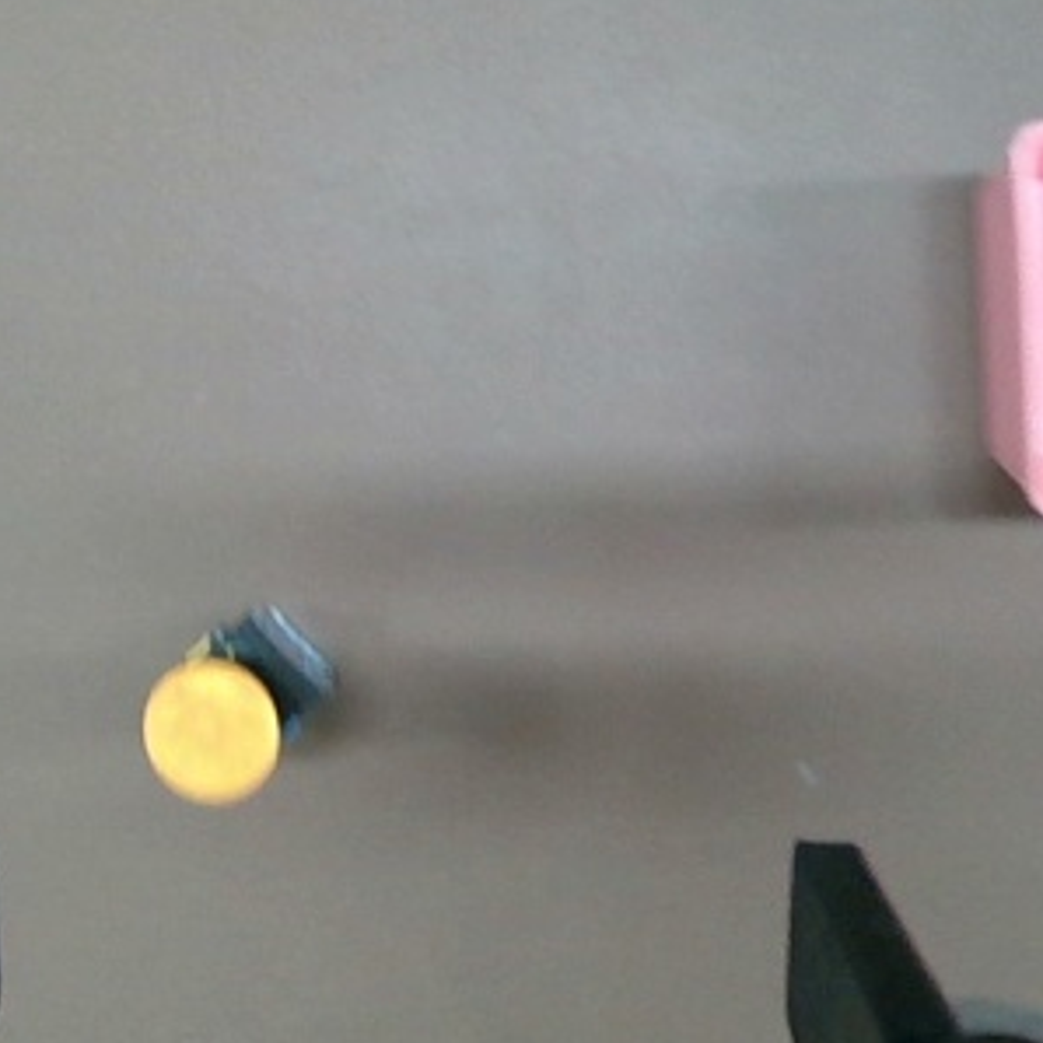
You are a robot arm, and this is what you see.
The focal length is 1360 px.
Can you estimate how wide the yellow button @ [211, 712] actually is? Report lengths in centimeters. 3.8 centimeters
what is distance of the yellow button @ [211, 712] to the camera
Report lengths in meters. 0.381 meters
